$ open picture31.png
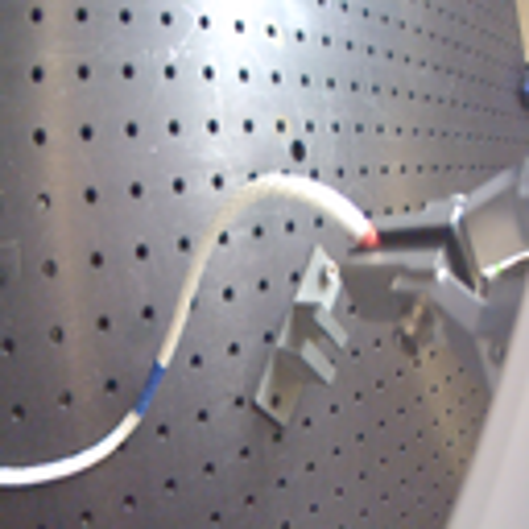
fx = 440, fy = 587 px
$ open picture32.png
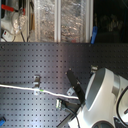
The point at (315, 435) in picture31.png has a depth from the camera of 28.0 centimeters.
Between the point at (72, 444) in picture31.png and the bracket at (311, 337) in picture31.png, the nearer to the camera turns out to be the point at (72, 444) in picture31.png.
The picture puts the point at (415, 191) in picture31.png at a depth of 34.2 centimeters.
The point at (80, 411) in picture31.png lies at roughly 19.5 centimeters from the camera.
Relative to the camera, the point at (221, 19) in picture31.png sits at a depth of 24.0 centimeters.
